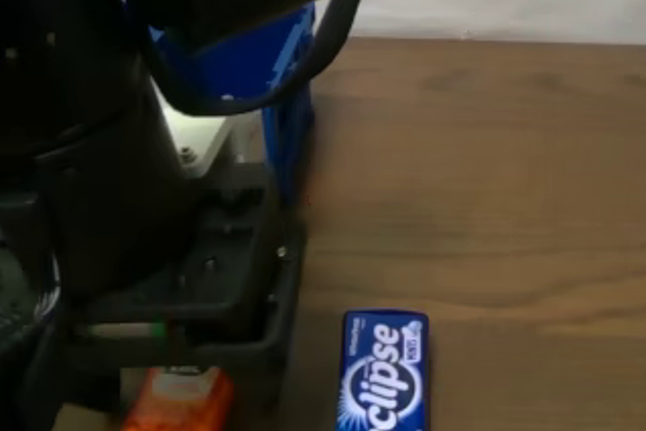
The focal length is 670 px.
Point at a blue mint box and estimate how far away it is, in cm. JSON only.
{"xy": [382, 421], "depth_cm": 25.1}
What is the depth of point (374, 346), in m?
0.283
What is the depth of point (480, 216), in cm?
39.5
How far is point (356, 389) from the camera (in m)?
0.264
